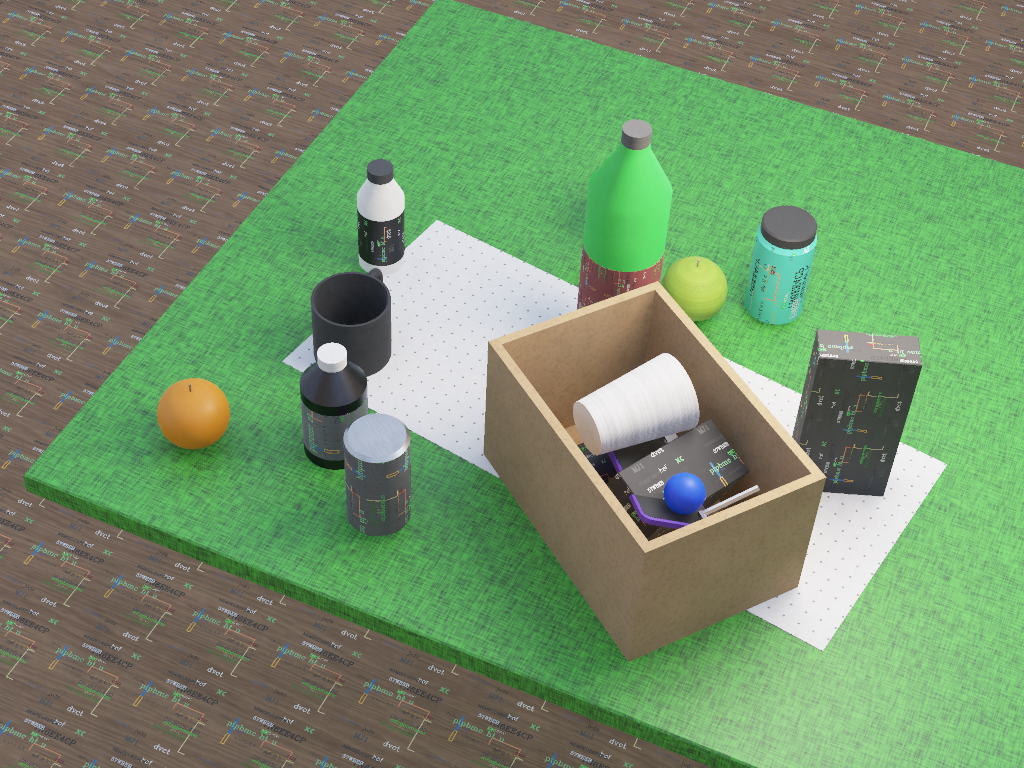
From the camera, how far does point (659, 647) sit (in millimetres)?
1710

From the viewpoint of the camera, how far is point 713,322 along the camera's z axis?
6.668 ft

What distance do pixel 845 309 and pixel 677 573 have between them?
55.4 cm

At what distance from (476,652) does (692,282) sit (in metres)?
0.526

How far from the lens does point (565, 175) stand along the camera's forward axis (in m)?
2.206

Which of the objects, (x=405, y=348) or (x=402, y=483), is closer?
(x=402, y=483)

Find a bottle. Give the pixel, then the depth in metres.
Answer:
(625, 219), 1.803 metres

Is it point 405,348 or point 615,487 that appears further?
point 405,348

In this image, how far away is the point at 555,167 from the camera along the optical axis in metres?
2.216

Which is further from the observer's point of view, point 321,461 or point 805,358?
point 805,358

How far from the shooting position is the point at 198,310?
201.2cm

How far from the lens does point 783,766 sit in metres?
1.627

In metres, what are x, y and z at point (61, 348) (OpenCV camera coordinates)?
(-0.839, -0.066, 3.270)

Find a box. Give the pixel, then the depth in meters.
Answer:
(857,407), 1.761 meters

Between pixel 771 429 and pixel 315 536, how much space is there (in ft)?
1.558

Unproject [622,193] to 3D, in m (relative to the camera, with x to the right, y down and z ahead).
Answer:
(0.113, -0.195, 1.793)

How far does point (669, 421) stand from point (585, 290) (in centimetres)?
24.9

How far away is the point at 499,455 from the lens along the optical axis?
6.016 ft

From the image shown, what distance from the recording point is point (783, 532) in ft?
5.506
